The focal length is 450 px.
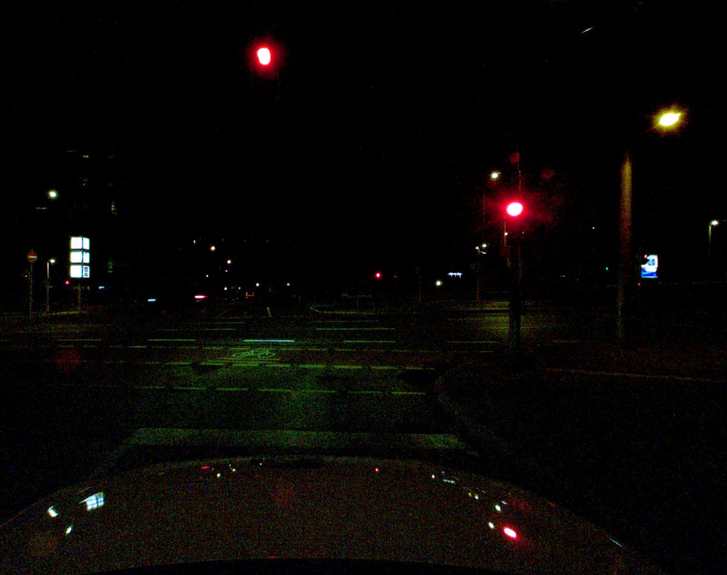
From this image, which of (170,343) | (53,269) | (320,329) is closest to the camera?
(170,343)

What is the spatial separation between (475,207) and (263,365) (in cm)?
4565

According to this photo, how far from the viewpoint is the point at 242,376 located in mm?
7703

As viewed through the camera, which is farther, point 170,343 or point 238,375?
point 170,343

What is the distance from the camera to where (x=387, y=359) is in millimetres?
10208

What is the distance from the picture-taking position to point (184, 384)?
6838 mm

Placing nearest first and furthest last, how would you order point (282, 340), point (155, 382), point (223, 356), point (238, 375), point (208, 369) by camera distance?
point (155, 382) < point (238, 375) < point (208, 369) < point (223, 356) < point (282, 340)

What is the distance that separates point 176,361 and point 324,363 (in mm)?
3113

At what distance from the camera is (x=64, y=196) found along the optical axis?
5367 cm

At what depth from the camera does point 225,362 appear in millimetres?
9217

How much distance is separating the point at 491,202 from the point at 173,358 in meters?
47.5

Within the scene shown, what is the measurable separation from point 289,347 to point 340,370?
3.38 m

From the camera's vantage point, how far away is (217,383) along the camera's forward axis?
285 inches

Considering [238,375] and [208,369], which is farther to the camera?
[208,369]

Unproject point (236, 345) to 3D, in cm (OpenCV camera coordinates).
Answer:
(-347, 158, 1196)

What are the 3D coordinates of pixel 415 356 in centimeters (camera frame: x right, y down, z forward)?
(117, 158, 1086)

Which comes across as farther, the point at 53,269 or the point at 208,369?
the point at 53,269

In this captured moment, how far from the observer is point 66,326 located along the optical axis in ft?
61.3

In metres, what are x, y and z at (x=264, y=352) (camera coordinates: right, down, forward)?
(-2.40, 1.56, 10.72)

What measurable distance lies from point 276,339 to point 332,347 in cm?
243

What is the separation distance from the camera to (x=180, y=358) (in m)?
9.37

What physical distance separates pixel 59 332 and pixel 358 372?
13.3m

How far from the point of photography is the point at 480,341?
13961mm
